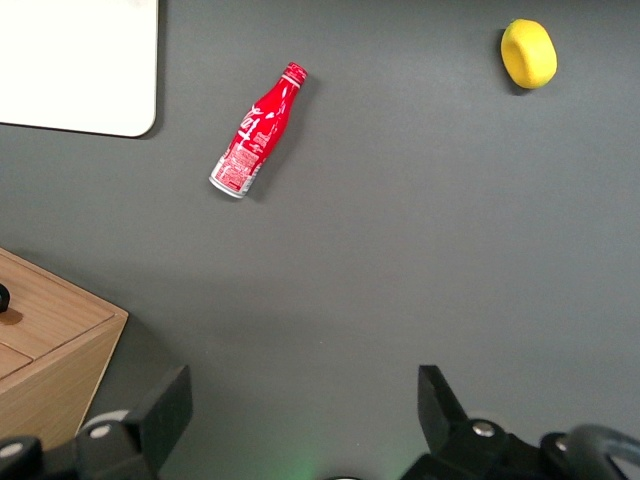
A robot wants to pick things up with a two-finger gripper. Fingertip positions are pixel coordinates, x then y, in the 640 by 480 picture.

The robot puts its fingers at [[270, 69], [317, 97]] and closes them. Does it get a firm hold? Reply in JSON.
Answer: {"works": false, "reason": "off_balance"}

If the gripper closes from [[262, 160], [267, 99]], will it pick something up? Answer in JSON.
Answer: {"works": false, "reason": "too_narrow"}

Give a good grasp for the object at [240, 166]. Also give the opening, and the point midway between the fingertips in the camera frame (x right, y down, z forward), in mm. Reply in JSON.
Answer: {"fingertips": [[241, 116], [285, 146]], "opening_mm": 73, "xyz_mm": [-84, -149, 528]}

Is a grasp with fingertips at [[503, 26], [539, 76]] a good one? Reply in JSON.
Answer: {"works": false, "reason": "finger_hits_object"}

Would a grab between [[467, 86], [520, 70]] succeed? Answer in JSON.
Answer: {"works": false, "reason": "finger_hits_object"}

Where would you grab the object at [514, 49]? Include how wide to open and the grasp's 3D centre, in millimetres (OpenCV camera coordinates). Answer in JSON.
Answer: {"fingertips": [[492, 59], [557, 52]], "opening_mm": 81, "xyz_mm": [256, -236, 488]}

